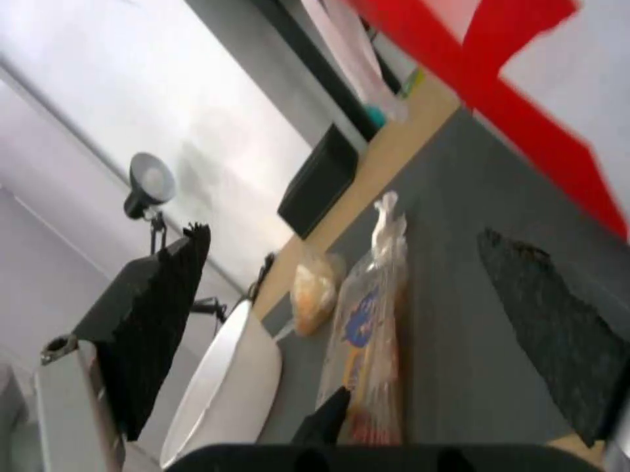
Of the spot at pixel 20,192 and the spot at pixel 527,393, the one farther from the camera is the spot at pixel 20,192.
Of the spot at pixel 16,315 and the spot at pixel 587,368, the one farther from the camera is the spot at pixel 16,315.
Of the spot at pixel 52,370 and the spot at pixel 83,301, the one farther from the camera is the spot at pixel 83,301.
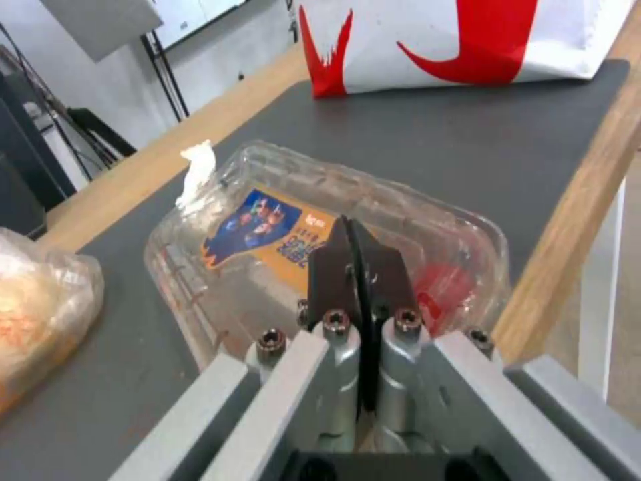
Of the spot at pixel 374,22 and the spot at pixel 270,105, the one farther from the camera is the spot at pixel 270,105.
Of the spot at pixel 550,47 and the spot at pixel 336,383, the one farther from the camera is the spot at pixel 550,47.
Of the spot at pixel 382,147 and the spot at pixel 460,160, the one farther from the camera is the spot at pixel 382,147.
